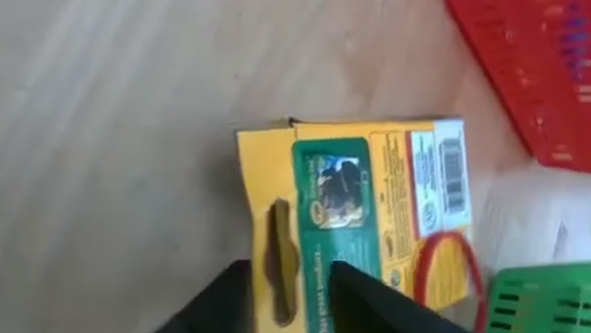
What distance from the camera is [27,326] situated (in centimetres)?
7.9

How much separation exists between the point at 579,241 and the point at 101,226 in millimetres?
316

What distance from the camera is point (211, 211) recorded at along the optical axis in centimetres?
10.9

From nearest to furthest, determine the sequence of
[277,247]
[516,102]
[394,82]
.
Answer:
[277,247], [394,82], [516,102]

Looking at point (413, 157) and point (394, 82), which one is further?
point (394, 82)

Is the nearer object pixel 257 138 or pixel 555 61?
pixel 257 138

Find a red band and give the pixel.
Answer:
(449,282)

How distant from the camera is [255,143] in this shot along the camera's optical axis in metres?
0.100

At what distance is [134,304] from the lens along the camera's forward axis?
0.308 ft

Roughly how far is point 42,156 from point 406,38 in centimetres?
13.6

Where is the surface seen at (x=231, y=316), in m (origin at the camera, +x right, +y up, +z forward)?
(-0.011, -0.026, 0.073)

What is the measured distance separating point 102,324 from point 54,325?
10 mm

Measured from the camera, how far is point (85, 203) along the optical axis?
0.288 ft

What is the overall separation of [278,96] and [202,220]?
43 millimetres

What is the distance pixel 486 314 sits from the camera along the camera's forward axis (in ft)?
0.671

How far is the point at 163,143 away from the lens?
0.101 meters

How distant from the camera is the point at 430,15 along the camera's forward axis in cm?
18.4

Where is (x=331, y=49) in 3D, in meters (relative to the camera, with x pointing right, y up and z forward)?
(0.011, 0.037, 0.143)
